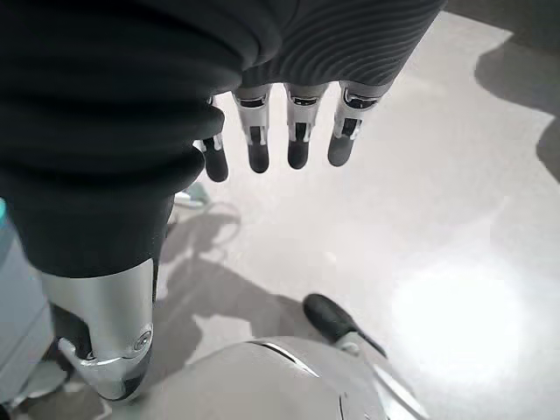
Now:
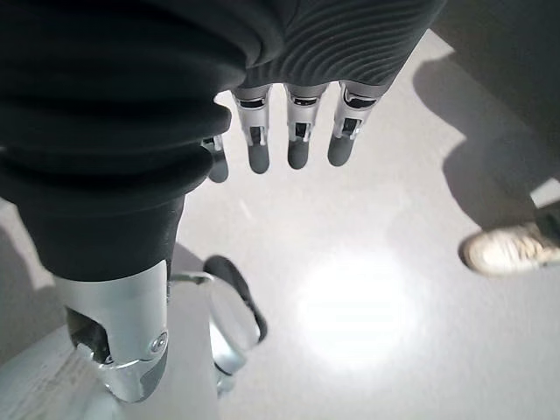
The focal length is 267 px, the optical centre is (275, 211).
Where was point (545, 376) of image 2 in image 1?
out of view
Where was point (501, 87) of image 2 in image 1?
out of view
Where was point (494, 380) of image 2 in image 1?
out of view
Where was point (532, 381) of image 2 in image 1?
out of view
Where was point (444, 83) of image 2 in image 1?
[513, 64]
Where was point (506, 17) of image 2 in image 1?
out of view
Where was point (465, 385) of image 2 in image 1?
out of view
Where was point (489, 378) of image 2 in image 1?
out of view
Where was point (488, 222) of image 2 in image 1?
out of view
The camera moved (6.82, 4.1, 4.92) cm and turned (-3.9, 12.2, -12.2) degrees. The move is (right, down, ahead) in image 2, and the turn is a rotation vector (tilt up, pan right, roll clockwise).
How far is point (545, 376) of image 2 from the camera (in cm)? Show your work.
In image 1: out of view, so can't triangulate
Depth ~ 57.5 cm
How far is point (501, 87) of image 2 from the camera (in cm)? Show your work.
In image 1: out of view, so can't triangulate
Depth ~ 68.2 cm
